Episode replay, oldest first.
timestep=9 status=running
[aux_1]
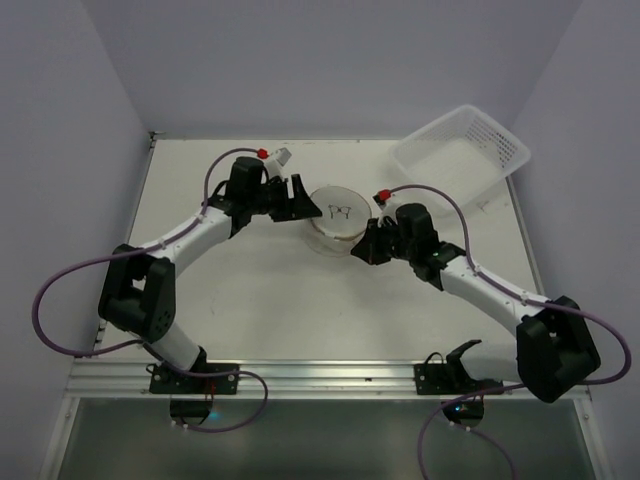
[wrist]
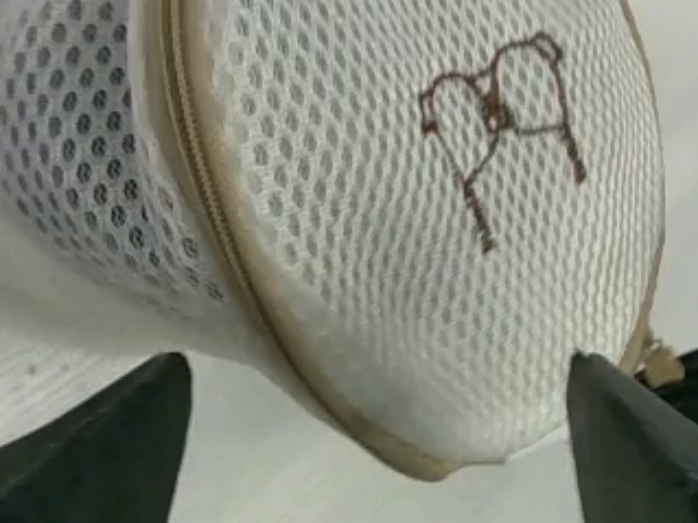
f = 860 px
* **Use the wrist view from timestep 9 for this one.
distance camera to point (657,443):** 10 cm.
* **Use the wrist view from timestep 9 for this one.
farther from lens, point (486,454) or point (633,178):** Point (633,178).
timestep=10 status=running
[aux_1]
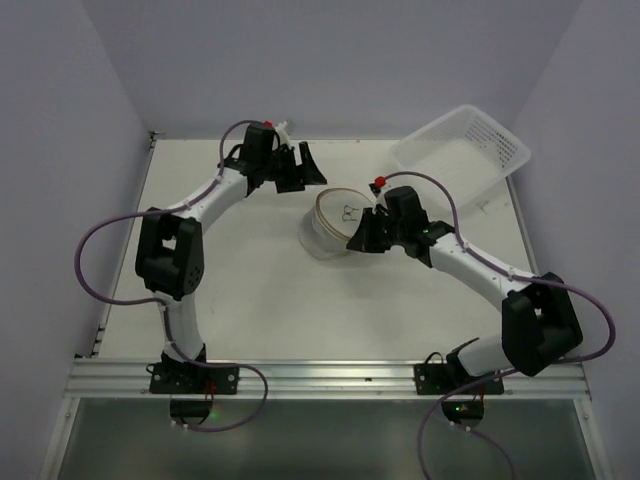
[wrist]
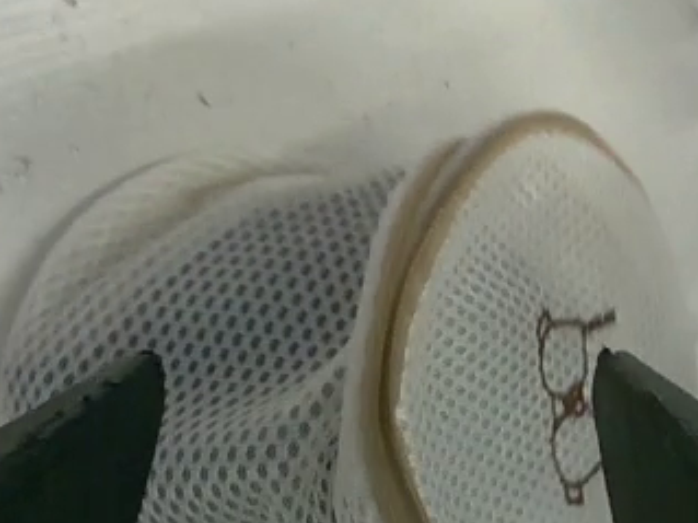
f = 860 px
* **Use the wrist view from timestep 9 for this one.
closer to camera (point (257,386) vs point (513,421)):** Point (513,421).
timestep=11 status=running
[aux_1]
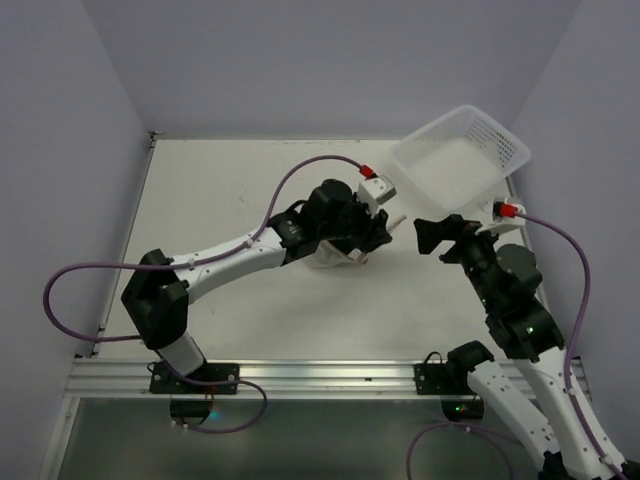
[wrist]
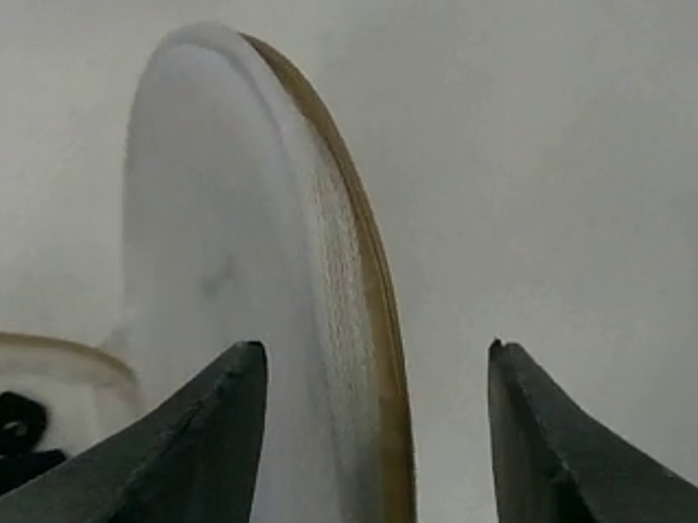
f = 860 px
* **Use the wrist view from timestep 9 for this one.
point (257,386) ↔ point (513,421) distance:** 14 cm.
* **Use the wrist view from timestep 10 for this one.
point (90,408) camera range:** 12 cm.
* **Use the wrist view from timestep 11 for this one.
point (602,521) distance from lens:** 7 cm.
